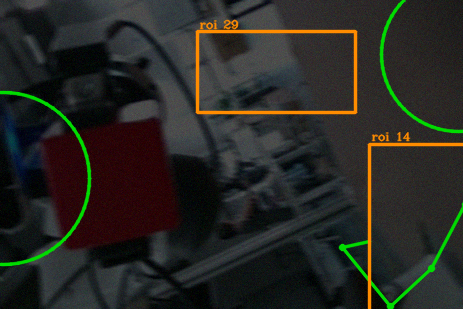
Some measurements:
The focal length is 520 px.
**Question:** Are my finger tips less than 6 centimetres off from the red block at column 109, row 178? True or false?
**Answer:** false

